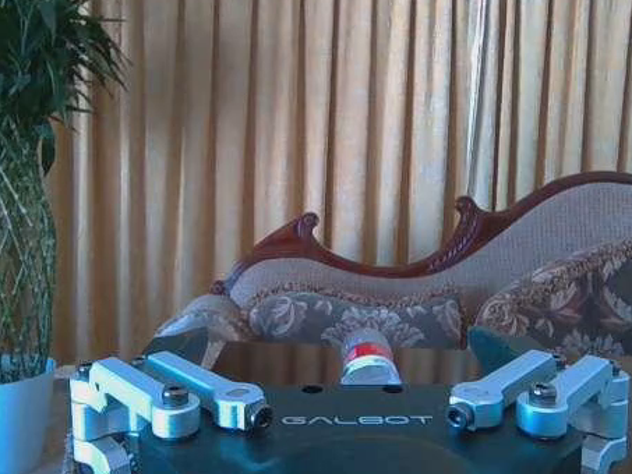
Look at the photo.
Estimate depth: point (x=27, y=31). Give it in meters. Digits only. 1.683
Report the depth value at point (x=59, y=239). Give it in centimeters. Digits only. 250.9
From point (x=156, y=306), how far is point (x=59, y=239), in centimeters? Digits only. 54.0
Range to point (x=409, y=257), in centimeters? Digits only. 252.3
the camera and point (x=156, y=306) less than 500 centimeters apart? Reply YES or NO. YES
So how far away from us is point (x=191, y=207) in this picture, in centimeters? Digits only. 253.2
